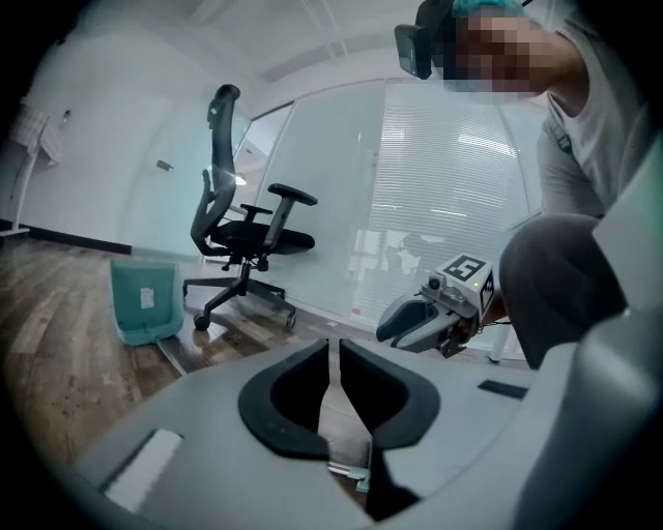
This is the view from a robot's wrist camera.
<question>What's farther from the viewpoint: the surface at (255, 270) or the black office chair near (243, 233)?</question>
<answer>the surface at (255, 270)</answer>
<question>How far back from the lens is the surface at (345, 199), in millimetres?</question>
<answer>1073 millimetres</answer>
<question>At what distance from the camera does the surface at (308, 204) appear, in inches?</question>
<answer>30.5 inches</answer>
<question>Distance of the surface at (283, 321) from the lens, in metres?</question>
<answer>0.780 metres</answer>
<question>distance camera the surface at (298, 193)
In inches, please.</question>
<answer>26.0 inches</answer>
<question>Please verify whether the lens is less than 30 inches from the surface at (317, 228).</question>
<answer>no</answer>
